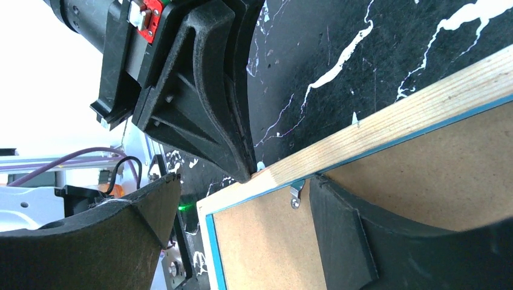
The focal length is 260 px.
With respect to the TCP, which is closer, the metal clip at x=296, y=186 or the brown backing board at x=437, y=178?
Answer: The metal clip.
